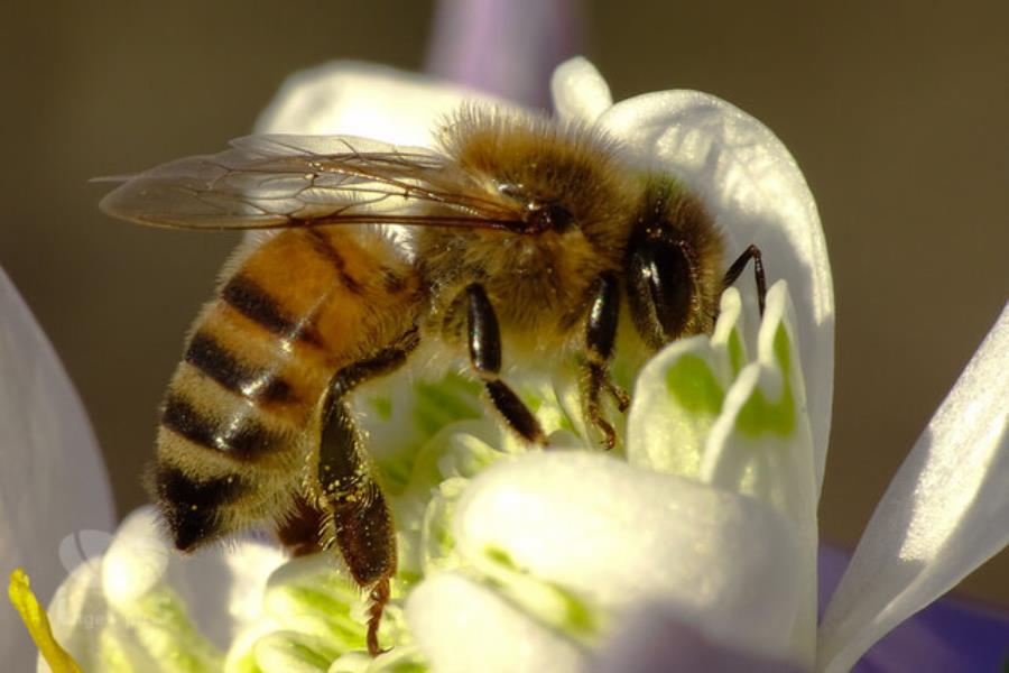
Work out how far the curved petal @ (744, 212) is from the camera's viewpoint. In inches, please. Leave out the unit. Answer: 2.7
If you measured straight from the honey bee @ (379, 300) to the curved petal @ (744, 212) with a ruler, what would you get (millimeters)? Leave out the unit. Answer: 9
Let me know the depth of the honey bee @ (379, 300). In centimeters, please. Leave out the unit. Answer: 6.6
